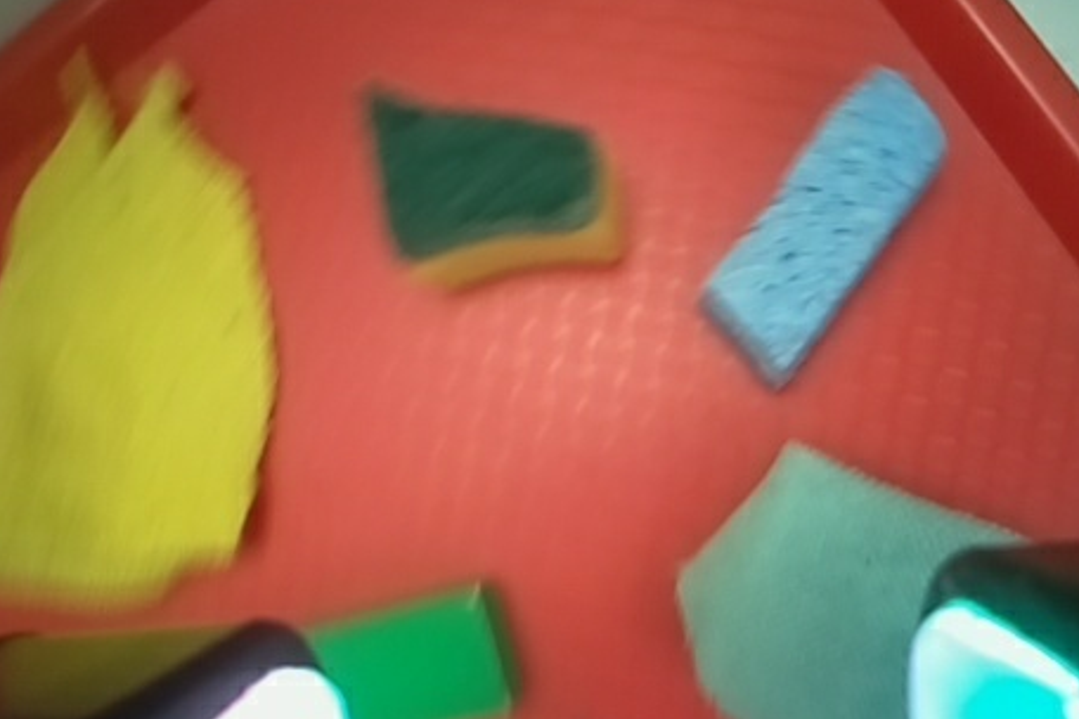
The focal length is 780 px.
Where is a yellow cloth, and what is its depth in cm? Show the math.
Location: (119, 396)
Opposite edges: (68, 604), (190, 128)
Span in the image = √((190 − 68)² + (604 − 128)²) = 491 px
Real span ≈ 12.9 cm
Distance = focal length × real span / span in the image = 780 × 12.9 / 491 = 20.5 cm
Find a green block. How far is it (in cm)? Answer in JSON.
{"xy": [420, 668], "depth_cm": 17.9}
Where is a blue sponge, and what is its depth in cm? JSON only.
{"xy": [871, 159], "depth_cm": 17.4}
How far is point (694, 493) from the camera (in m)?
0.19
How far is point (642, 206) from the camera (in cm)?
19.3
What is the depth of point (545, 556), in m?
0.19
